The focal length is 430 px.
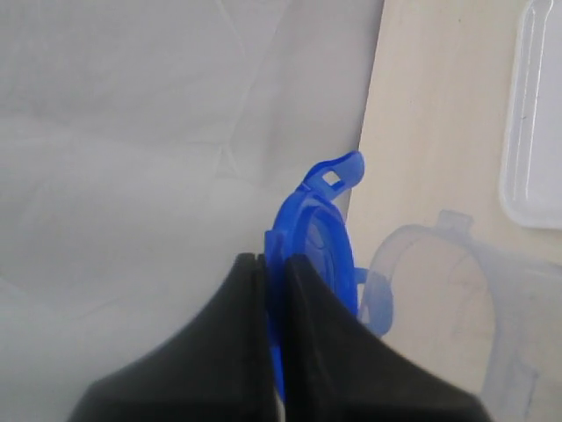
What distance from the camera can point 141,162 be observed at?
0.52 metres

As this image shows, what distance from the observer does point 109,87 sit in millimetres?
514

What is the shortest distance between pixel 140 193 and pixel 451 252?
0.35 meters

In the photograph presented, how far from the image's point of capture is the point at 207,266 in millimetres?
542

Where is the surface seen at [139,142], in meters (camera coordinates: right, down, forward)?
(-0.169, -0.058, 0.522)

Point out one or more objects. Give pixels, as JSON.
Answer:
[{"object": "blue lid", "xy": [315, 223]}, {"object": "clear container", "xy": [456, 308]}]

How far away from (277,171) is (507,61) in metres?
0.29

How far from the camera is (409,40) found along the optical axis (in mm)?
530

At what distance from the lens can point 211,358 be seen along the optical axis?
68mm

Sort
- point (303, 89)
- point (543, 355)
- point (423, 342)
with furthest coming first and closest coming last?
point (303, 89) → point (423, 342) → point (543, 355)

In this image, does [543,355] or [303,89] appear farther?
[303,89]

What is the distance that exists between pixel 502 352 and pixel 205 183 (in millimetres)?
363

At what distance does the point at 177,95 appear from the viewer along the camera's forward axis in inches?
21.08

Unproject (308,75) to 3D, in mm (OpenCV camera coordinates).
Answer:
(39, -156, 584)

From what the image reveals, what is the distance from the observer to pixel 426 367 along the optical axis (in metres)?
0.39

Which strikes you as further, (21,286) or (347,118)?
(347,118)

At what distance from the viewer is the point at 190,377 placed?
0.199 ft

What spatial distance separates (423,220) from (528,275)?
5.20 inches
